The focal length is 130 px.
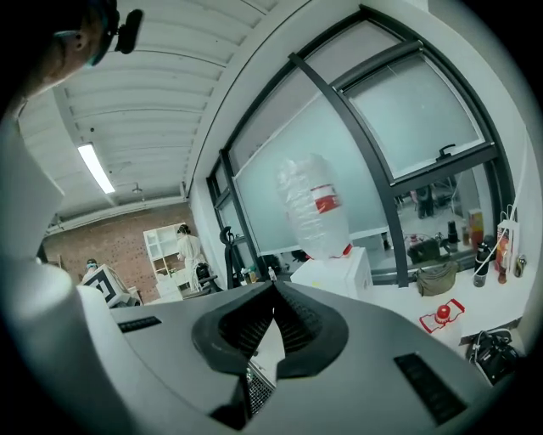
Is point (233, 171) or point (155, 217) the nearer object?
point (233, 171)

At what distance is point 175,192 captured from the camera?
2.937 metres

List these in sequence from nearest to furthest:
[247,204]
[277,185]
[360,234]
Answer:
1. [277,185]
2. [360,234]
3. [247,204]

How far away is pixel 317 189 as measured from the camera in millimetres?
468

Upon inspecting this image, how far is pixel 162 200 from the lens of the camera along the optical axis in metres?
2.575

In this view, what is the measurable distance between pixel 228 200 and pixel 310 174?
6.602 ft

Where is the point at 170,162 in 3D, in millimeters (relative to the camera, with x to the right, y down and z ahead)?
(-2060, -1096, 2020)

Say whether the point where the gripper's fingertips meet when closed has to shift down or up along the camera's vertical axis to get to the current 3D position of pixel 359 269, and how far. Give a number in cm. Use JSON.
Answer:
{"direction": "down", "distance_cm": 14.3}

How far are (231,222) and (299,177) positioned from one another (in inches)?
80.70

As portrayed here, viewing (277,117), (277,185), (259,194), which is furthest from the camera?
(259,194)

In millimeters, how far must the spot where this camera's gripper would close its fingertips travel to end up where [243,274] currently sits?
1868

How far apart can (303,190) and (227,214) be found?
2.121 m

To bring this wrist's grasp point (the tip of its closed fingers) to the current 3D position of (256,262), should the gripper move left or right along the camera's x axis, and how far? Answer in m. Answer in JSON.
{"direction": "left", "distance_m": 0.252}

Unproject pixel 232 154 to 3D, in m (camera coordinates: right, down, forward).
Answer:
(-0.675, -1.044, 1.923)

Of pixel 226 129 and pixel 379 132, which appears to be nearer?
pixel 379 132

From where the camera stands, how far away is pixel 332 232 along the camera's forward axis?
0.478 meters

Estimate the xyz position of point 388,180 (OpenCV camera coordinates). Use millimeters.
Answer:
(713, -235, 631)

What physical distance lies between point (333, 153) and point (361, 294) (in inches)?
37.49

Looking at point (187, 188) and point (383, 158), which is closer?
point (383, 158)

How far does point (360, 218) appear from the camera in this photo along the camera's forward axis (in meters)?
0.866

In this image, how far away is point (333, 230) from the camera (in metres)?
0.477

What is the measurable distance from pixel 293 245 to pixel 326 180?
1.010m

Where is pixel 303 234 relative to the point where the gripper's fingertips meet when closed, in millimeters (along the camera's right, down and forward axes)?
(130, 15, 425)

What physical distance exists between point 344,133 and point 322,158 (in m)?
0.580

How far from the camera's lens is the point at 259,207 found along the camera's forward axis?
5.476 ft

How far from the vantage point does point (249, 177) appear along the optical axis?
1.685m

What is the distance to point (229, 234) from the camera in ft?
4.251
